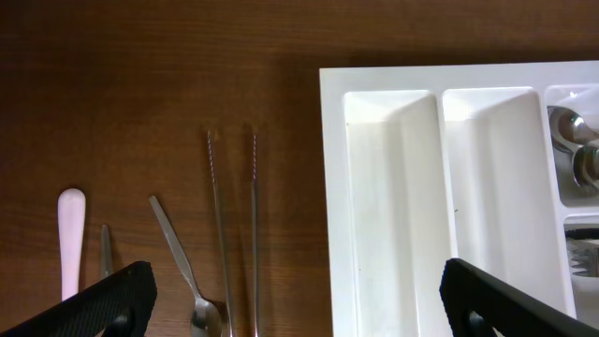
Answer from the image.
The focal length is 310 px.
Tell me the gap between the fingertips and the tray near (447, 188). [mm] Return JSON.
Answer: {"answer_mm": 174}
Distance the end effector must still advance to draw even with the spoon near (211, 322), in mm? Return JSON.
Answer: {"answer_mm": 102}
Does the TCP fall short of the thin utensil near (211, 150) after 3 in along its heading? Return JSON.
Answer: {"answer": true}
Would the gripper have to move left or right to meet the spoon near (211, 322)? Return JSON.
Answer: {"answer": "left"}
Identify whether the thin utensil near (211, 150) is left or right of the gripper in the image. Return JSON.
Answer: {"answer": "left"}
